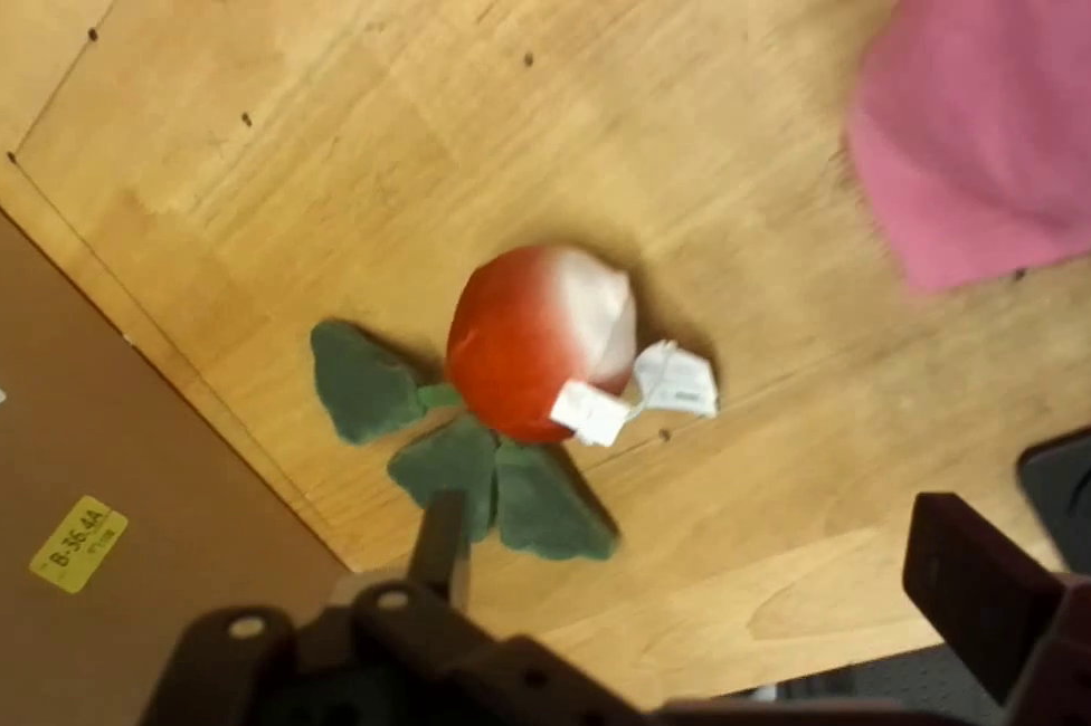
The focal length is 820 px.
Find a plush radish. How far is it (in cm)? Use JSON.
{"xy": [546, 314], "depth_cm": 30.1}
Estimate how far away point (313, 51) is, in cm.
35.2
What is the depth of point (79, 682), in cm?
37.4
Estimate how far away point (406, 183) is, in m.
0.366
